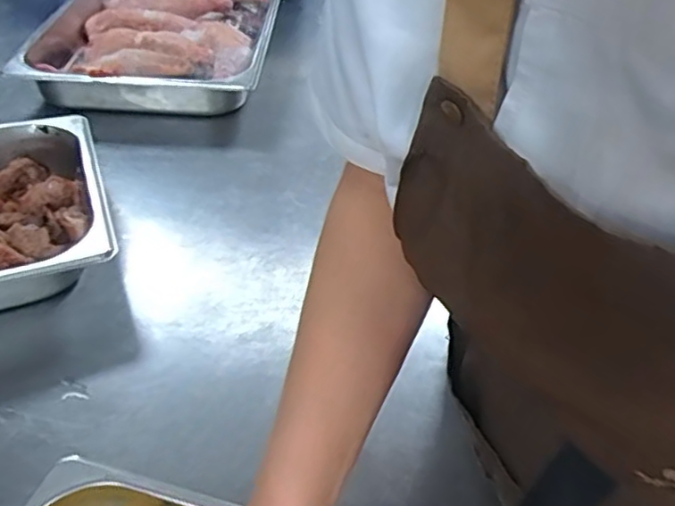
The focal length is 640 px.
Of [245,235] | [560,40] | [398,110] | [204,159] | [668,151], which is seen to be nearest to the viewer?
[668,151]

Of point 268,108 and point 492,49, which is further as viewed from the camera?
point 268,108

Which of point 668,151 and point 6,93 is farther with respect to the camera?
point 6,93

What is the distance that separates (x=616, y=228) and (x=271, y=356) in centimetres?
41.2

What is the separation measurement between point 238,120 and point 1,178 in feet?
1.020

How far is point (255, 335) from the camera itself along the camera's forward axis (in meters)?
0.599

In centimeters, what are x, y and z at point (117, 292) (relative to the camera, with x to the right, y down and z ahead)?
(-20.5, 3.5, 62.5)

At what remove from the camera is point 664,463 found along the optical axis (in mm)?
244

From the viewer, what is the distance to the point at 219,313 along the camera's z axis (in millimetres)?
618

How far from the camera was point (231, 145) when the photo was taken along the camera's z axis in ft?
2.816

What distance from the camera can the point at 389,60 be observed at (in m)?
0.265

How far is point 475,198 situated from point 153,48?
79.8cm

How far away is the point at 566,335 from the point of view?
0.791 ft

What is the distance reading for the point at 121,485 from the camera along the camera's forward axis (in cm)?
42.8

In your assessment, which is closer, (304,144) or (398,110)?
(398,110)

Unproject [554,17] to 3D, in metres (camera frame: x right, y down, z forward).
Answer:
(0.077, -0.084, 0.216)

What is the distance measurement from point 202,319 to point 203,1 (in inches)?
27.34

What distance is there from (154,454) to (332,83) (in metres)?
0.321

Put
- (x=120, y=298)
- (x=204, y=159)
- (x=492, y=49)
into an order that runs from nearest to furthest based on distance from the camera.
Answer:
(x=492, y=49) < (x=120, y=298) < (x=204, y=159)

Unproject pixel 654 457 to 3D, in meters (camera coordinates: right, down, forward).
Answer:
(0.123, 0.078, 0.246)

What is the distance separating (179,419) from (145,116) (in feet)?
1.556

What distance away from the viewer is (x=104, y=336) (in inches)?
23.12

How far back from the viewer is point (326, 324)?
1.190 ft
